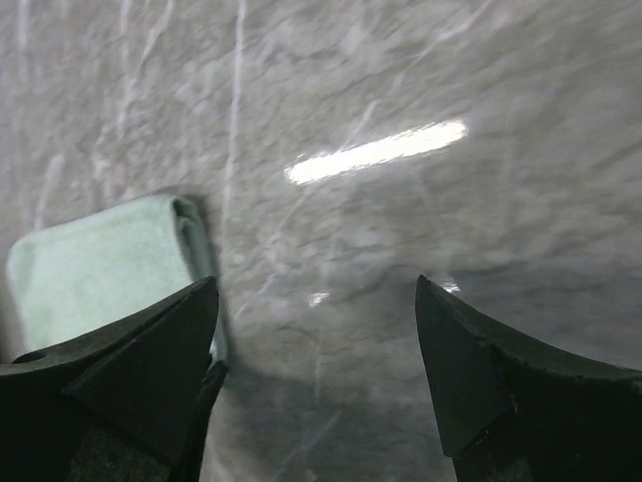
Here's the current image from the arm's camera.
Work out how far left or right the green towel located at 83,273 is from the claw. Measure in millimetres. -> Roughly 185 mm left.
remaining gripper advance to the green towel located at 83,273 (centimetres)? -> Around 9.0 cm to go.
